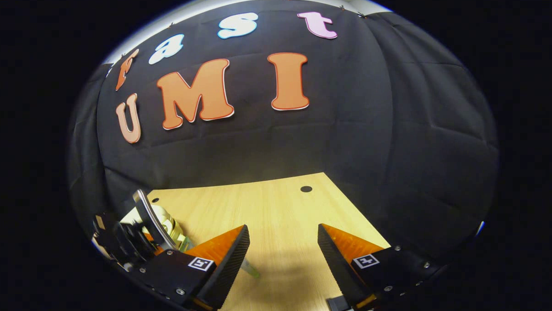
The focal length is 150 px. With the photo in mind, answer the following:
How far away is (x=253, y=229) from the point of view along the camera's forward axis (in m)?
0.416

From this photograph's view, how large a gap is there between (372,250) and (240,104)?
621mm

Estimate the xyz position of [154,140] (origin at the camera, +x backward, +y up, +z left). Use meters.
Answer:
(-0.548, 0.095, 0.615)

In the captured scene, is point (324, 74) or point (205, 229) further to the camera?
point (324, 74)

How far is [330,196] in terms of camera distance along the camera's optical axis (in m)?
0.556

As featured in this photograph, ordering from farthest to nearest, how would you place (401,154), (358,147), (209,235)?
(358,147) → (401,154) → (209,235)

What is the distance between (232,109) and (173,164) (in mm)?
446

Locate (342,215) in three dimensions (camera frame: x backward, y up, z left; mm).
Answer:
(-432, -231, -231)

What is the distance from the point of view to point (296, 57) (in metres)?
0.487

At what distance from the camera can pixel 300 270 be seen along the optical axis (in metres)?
0.245

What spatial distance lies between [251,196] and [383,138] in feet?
2.227

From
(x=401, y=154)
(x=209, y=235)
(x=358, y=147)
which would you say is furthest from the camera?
(x=358, y=147)

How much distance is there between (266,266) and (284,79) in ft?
2.377

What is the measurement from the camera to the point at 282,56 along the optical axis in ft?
1.569

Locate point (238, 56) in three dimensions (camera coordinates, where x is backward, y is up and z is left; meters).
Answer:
(-0.456, 0.460, 0.155)

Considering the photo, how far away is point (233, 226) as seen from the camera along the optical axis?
432 mm

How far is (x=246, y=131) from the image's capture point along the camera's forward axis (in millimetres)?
616

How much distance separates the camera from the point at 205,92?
0.502 metres

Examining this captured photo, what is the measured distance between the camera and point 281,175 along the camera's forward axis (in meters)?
0.748

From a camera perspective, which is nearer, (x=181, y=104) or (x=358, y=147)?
(x=181, y=104)

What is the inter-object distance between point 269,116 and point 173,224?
1.940ft

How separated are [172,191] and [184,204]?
22.6 centimetres

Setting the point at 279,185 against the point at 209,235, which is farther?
the point at 279,185
